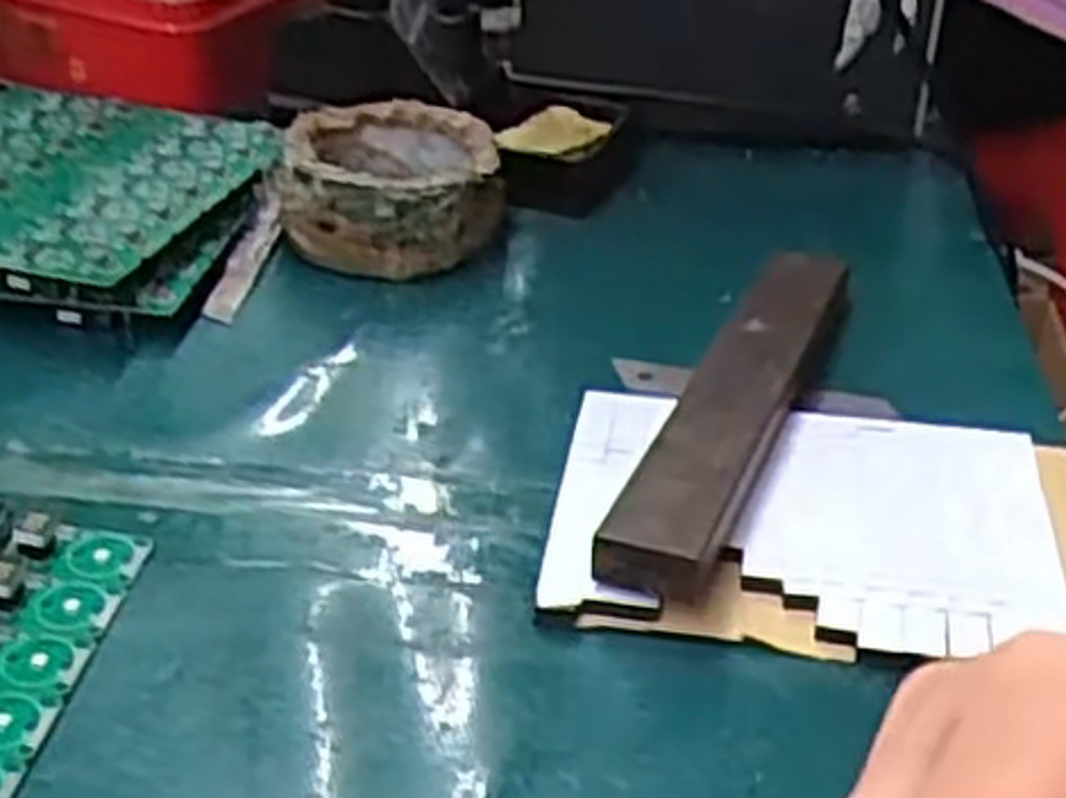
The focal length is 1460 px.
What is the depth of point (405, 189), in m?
0.555
